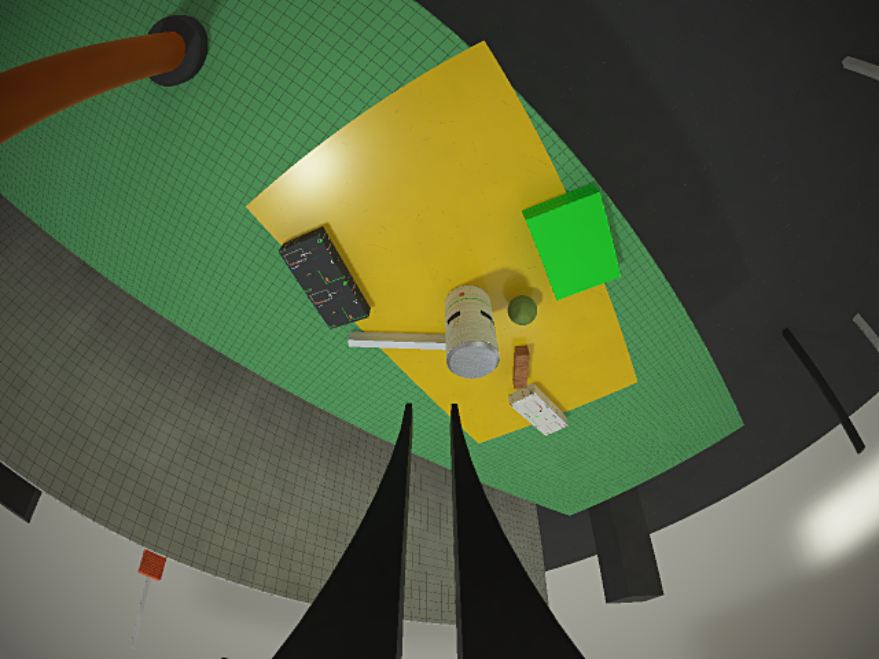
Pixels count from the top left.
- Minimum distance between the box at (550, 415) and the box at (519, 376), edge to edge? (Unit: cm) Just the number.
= 1.9
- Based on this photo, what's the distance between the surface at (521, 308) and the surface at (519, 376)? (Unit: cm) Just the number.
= 15.7
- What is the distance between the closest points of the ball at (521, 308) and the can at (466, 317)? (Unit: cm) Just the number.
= 2.3
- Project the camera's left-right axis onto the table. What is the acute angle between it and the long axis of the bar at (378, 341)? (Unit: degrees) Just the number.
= 3
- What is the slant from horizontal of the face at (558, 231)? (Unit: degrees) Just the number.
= 0
